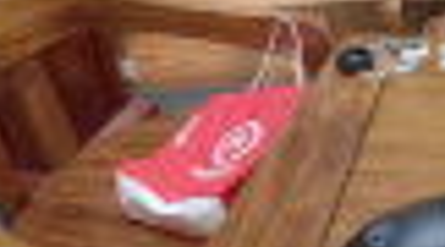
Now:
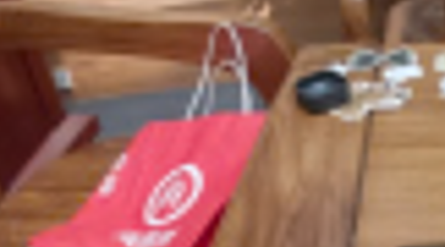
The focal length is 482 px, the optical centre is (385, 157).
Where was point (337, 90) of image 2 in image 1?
[366, 60]
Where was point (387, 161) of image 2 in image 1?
[393, 102]
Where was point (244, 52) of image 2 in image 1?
[301, 42]
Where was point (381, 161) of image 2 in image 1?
[390, 102]
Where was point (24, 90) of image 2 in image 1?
[93, 76]
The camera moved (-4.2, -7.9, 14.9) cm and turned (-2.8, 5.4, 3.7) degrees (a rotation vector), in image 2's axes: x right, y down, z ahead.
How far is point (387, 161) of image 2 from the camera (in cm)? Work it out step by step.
In image 1: (393, 102)
Lens distortion: small
Corrected for the turn = (393, 102) rotated by (2.8, -5.4, -3.7) degrees = (343, 79)
Parallax in y = 79 - 161 = -82 px
Pixels from centre = 79 - 157 = -78 px
Depth = (focal length × move down - pixels from centre × move ahead) / parallax = (482 × (-7.9) - (-78) × 14.9) / (-82) = (-3807.8 - (-1162.2)) / (-82) = -2645.6 / (-82) = 32.3 cm
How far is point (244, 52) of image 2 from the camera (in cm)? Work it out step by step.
In image 1: (301, 42)
Lens distortion: too large to triangulate
Estimated depth ≈ 58.5 cm
